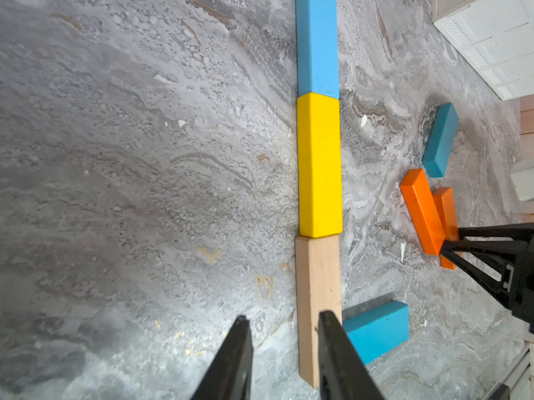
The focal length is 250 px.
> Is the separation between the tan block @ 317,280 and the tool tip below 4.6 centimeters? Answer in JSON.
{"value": false}
